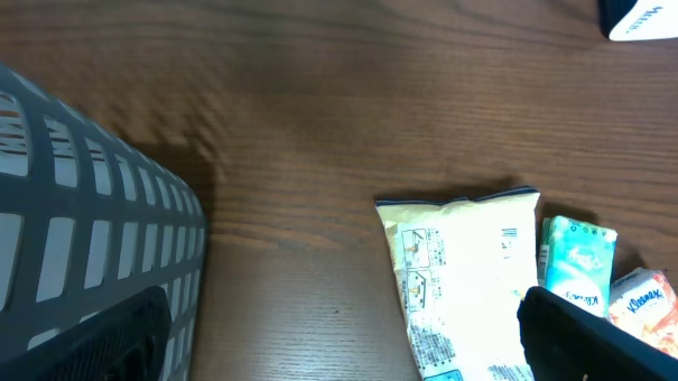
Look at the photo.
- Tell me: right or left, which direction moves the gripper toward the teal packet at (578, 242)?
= right
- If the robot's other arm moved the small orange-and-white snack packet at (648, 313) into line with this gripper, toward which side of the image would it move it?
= left
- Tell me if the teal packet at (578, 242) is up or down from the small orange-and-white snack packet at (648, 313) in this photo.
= up
